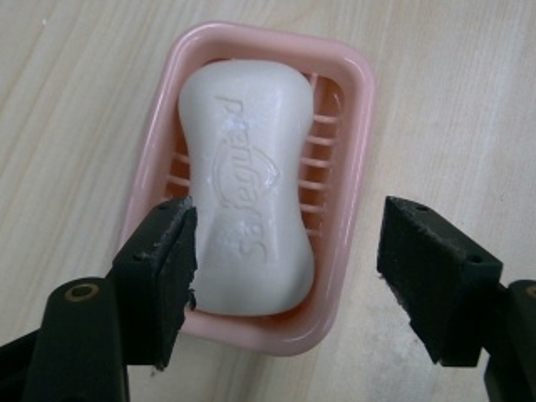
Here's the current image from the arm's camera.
Input: How much jaw opening does the soap bar at <245, 106> require?
[A] 56 mm
[B] 37 mm
Output: B
Input: How long does the soap bar at <245, 106> measure from end to end?
[A] 17 mm
[B] 89 mm
[C] 51 mm
[D] 30 mm
Output: B
